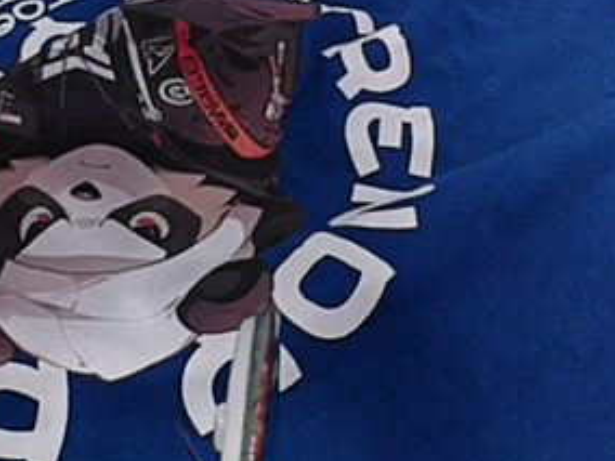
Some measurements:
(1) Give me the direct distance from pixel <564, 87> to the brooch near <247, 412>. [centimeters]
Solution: 19.0 centimeters.
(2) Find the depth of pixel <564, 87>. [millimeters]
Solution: 237 millimeters.
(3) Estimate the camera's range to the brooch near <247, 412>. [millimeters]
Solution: 88 millimeters.
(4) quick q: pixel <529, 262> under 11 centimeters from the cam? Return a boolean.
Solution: False
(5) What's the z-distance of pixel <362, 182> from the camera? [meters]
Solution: 0.214 meters.
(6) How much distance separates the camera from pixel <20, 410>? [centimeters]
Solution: 17.2 centimeters.
